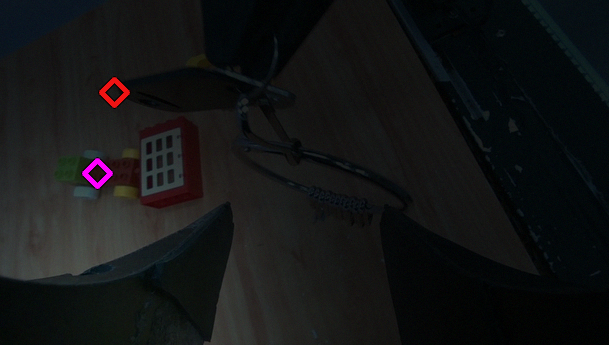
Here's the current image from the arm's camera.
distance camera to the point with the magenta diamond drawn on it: 387 mm
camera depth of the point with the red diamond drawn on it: 457 mm
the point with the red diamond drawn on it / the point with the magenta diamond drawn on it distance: 141 mm
